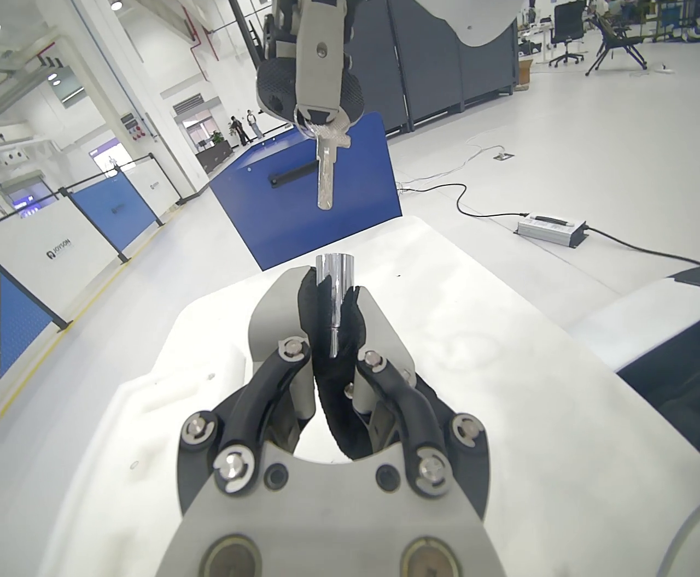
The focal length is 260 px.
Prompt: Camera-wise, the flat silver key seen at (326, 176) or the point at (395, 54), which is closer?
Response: The flat silver key seen at (326, 176)

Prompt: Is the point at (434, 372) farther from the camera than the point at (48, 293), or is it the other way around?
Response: The point at (48, 293)

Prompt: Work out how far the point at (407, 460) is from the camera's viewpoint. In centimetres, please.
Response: 6.1 cm

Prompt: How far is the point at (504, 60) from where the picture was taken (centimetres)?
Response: 328.7 cm

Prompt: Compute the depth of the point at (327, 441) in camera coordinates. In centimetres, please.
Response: 26.8 cm

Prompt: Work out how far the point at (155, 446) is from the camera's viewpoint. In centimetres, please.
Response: 30.1 cm

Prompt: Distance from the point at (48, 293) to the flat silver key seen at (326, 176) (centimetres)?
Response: 387.9 cm

